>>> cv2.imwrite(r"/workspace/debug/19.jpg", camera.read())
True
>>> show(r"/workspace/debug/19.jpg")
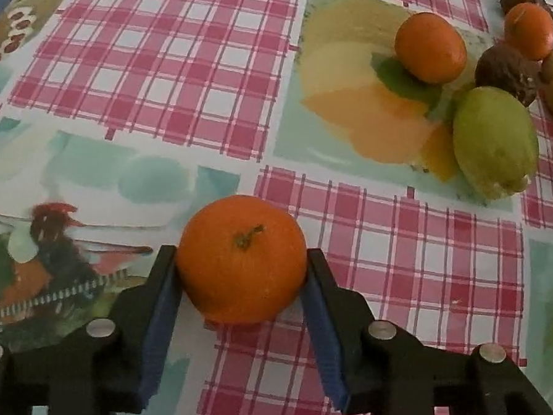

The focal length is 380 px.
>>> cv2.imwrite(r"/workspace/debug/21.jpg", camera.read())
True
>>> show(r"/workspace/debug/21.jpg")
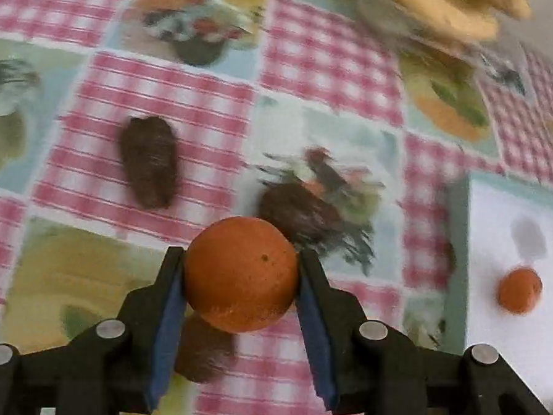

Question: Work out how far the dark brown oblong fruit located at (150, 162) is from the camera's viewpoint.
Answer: 20.5 cm

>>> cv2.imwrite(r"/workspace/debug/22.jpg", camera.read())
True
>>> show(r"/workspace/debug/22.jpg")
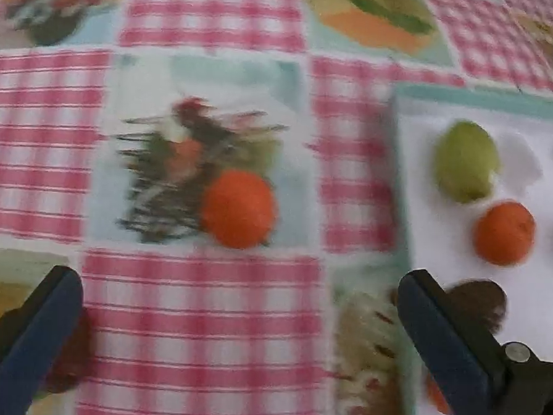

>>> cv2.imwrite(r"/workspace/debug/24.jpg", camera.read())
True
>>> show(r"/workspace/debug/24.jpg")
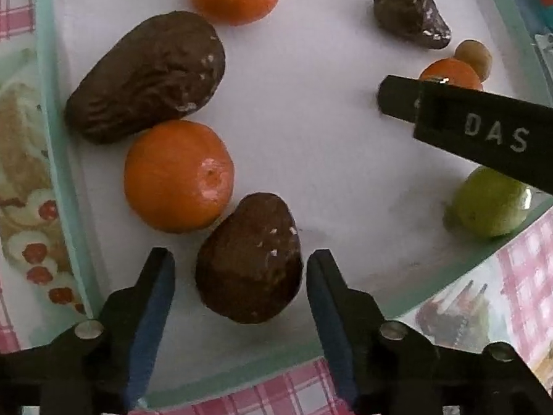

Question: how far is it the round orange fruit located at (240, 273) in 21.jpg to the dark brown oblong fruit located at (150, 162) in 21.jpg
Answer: 12.1 cm

